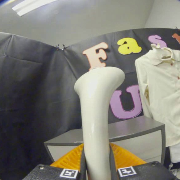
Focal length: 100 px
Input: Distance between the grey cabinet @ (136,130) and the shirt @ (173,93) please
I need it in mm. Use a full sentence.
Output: Between the grey cabinet @ (136,130) and the shirt @ (173,93), the distance is 299 mm.
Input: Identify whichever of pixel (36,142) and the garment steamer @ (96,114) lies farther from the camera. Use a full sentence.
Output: In this photo, of pixel (36,142) and the garment steamer @ (96,114), the more distant one is pixel (36,142).
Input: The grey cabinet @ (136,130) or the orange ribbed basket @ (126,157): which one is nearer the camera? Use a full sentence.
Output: Looking at the grey cabinet @ (136,130) and the orange ribbed basket @ (126,157), what sits nearer the lens is the orange ribbed basket.
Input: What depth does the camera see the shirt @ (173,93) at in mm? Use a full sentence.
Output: The shirt @ (173,93) has a depth from the camera of 384 mm.
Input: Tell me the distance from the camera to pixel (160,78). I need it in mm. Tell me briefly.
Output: Pixel (160,78) lies at roughly 429 mm from the camera.
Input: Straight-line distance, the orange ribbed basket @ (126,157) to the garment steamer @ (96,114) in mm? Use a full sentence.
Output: The distance of the orange ribbed basket @ (126,157) from the garment steamer @ (96,114) is about 74 mm.
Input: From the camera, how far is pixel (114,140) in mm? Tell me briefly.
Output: The distance from the camera to pixel (114,140) is 311 mm.
